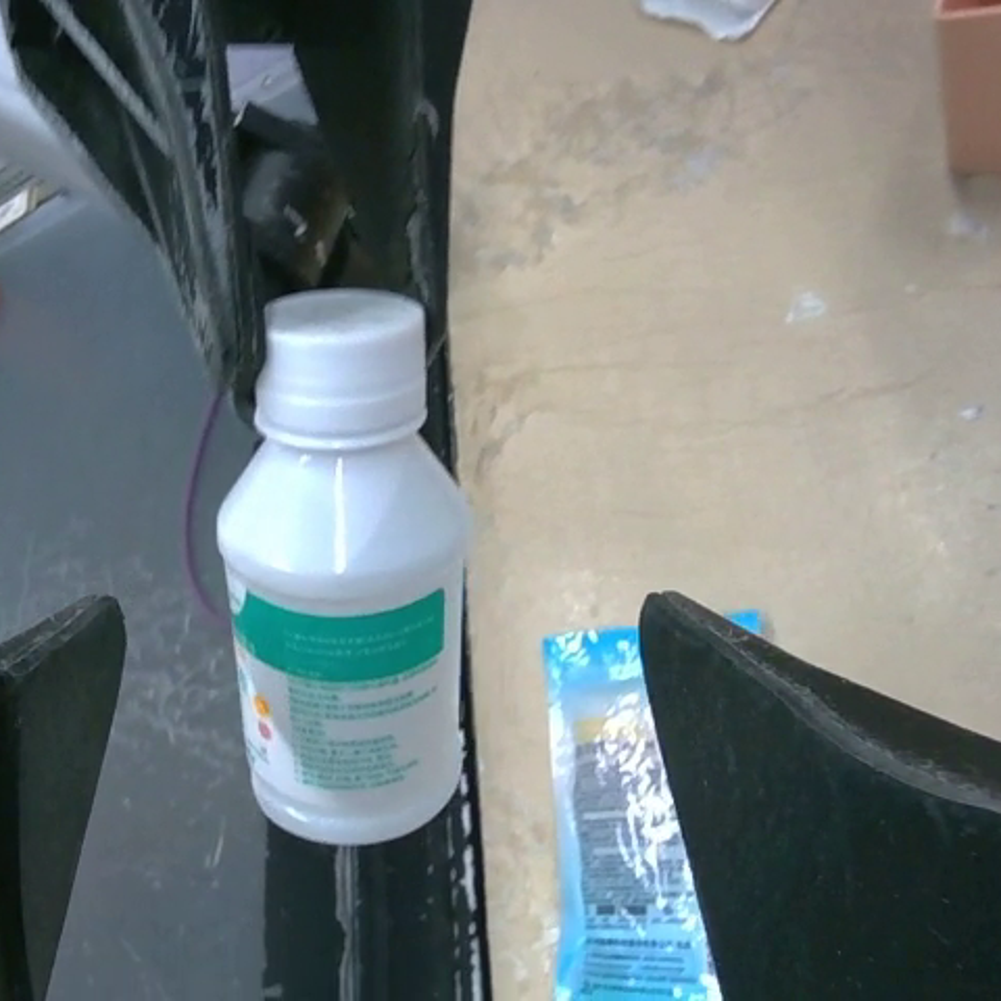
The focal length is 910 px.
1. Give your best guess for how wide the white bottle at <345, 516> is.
41 mm
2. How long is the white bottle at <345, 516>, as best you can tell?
103 mm
